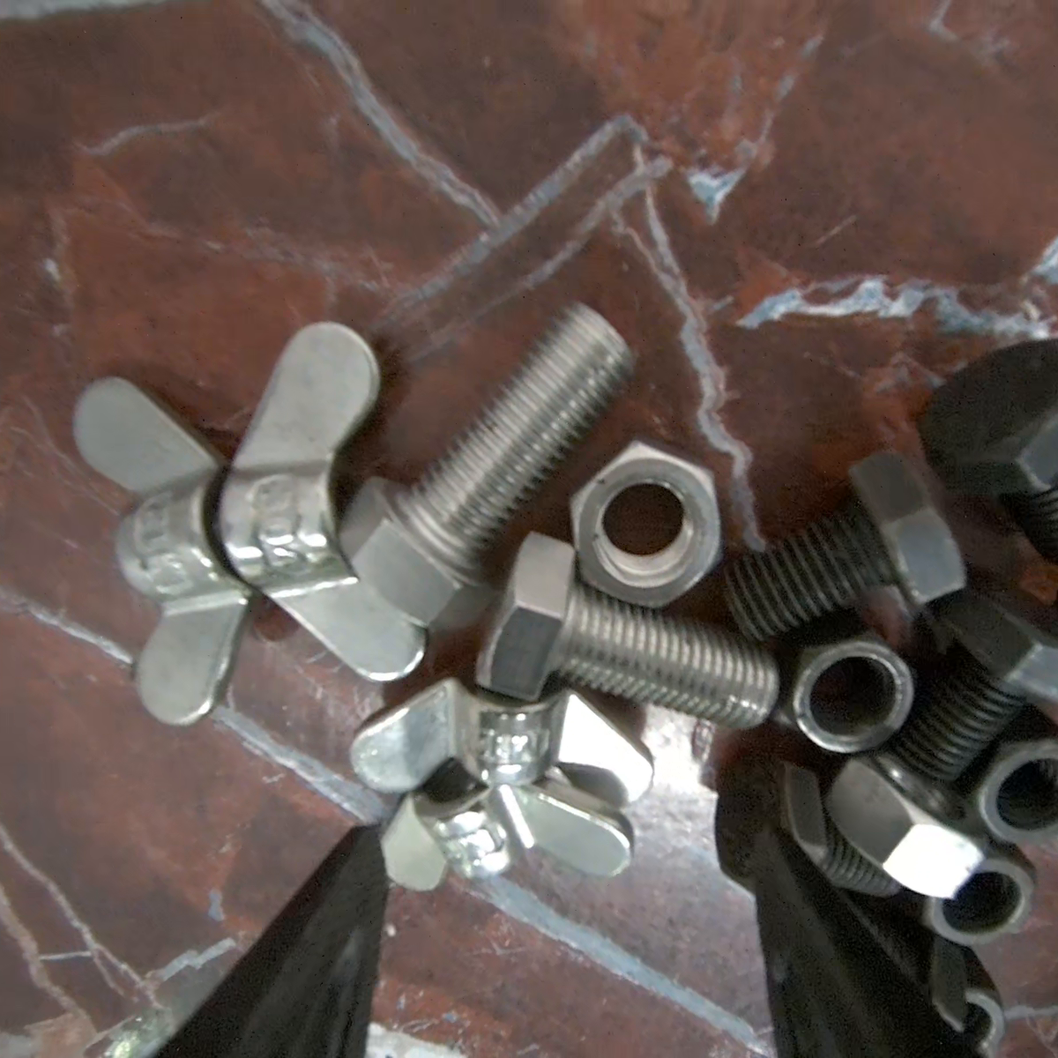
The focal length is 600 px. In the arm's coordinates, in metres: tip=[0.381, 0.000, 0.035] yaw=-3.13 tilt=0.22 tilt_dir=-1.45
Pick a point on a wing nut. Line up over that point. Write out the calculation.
Wing nut: pixel (519, 826)
Going straight down, the gripper lands at: (572, 814)
Offset right in the image ≈ -0.009 m
Offset up in the image ≈ -0.003 m
Image right, in the arm's axes = (cos(yaw), sin(yaw)) = (cos(-3.13), sin(-3.13)) = (-1.000, -0.012)
Image up, in the arm's axes = (-sin(yaw), cos(yaw)) = (0.012, -1.000)
Move = offset right * image right + offset up * image up = -0.009 * (-1.000, -0.012) + (-0.003) * (0.012, -1.000) = (0.009, 0.003) m
Target = tip + move = (0.381, 0.000) + (0.009, 0.003) = (0.390, 0.003) m
Length of the move = sqrt(0.009^2 + 0.003^2) = 0.009 m
Lined up already (within 0.02 m)? 0.009 < 0.02, so yes
